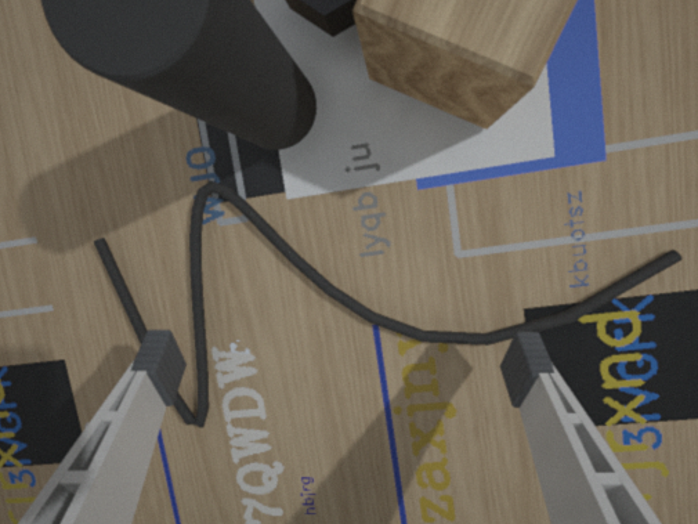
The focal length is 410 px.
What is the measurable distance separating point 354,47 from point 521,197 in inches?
3.10

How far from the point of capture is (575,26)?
13.4 centimetres

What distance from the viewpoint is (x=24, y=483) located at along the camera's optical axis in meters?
0.186

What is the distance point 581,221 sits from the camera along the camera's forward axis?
14.2 centimetres

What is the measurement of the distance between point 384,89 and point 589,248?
91mm

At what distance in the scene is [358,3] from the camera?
0.092m

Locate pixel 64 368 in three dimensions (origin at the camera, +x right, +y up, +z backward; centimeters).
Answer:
(-12.2, -4.6, -17.5)

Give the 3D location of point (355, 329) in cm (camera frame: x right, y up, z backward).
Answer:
(0.3, -2.6, -15.7)

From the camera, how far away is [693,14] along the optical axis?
0.130 meters

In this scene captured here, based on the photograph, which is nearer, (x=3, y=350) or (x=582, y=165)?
(x=582, y=165)

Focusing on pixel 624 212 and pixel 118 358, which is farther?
pixel 118 358

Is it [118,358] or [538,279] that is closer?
[538,279]

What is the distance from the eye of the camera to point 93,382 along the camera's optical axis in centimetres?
17.5

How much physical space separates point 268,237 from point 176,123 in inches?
2.21

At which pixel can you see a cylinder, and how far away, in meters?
[192,60], 0.070 meters

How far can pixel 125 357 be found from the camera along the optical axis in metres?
0.171

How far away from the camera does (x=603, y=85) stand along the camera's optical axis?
0.136 meters

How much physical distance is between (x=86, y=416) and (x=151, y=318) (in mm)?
56
